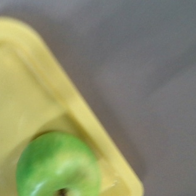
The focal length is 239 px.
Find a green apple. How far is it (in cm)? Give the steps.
Pixel: (58, 177)
Edge pixels: (15, 176), (101, 176)
Size in the image = 101 - 15 = 86 px
Real size ≈ 8.0 cm
Distance = focal length * real size / size in the image = 239 * 8.0 / 86 = 22.2 cm
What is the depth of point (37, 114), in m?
0.242
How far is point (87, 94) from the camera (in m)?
0.241
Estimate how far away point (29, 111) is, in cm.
23.8
